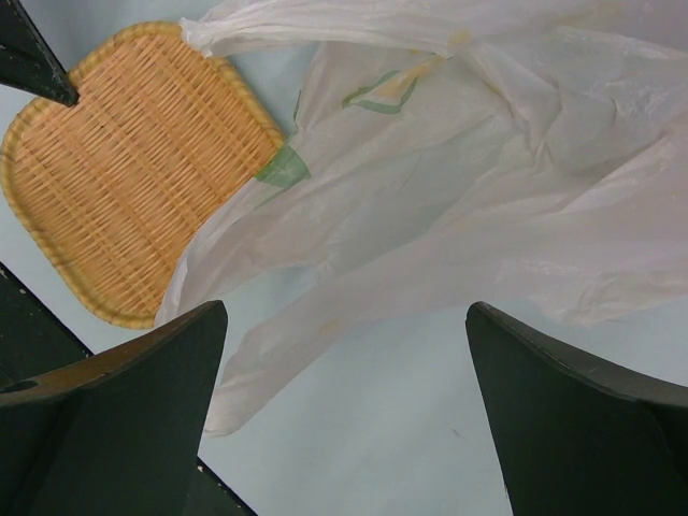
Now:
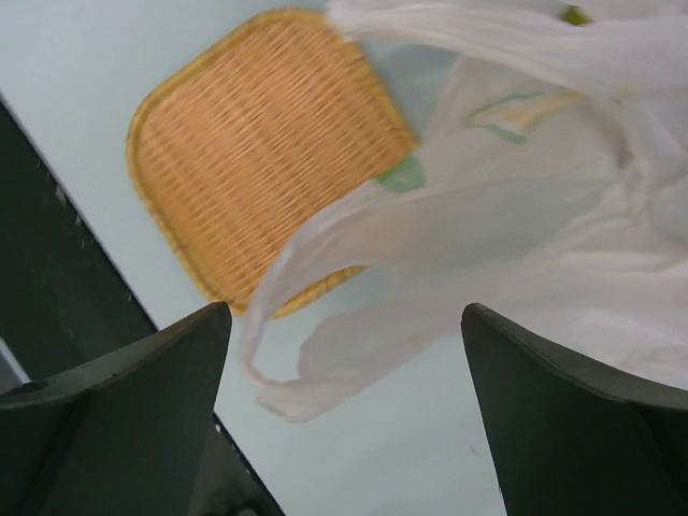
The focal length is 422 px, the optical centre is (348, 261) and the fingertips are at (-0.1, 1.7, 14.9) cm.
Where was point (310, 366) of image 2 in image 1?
[229, 377]
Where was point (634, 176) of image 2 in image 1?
[524, 124]
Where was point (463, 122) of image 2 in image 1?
[341, 106]
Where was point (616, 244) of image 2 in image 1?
[523, 192]
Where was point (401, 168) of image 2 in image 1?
[279, 160]
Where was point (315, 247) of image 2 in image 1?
[221, 258]
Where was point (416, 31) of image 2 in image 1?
[260, 29]
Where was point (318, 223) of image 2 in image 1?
[211, 229]
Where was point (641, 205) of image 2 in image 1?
[540, 150]
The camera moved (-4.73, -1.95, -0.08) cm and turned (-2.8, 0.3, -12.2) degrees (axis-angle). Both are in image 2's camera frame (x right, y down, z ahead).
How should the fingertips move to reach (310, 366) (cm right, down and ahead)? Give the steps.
Same point in image 1: (229, 377)
Lens distortion: small
Without the rotation = (229, 377) rotated by (2.8, -0.3, 12.2) degrees = (208, 328)
Shift in x = 208 - 310 = -102 px
Pixels from centre = 208 - 348 = -140 px
Depth = (focal length * move right - pixels from centre * move ahead) / shift = (422 * (-4.73) - (-140) * (-0.08)) / (-102) = (-1996.06 - 11.2) / (-102) = -2007.26 / (-102) = 19.7 cm
Right of the camera = (x - centre x) * depth / focal length = (310 - 348) * 19.7 / 422 = -1.8 cm
Down from the camera = (y - centre y) * depth / focal length = (366 - 261) * 19.7 / 422 = 4.9 cm
From the fingertips = (right, down, depth) - fingertips = (-1.8, 4.9, 19.7) - (-0.1, 1.7, 14.9) = (-1.7, 3.2, 4.8) cm
Would closing now pinch that exact spot? no
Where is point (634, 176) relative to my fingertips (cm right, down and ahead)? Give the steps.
Same point in image 1: (524, 124)
Lens distortion: small
Without the rotation = (524, 124) rotated by (2.8, -0.3, 12.2) degrees = (552, 142)
Shift in x = 552 - 634 = -82 px
Pixels from centre = 552 - 348 = 204 px
Depth = (focal length * move right - pixels from centre * move ahead) / shift = (422 * (-4.73) - 204 * (-0.08)) / (-82) = (-1996.06 - (-16.32)) / (-82) = -1979.74 / (-82) = 24.1 cm
Right of the camera: about 16.6 cm
Down from the camera: about -4.9 cm
From the fingertips = (right, down, depth) - fingertips = (16.6, -4.9, 24.1) - (-0.1, 1.7, 14.9) = (16.7, -6.6, 9.2) cm
Would closing now pinch that exact spot? no
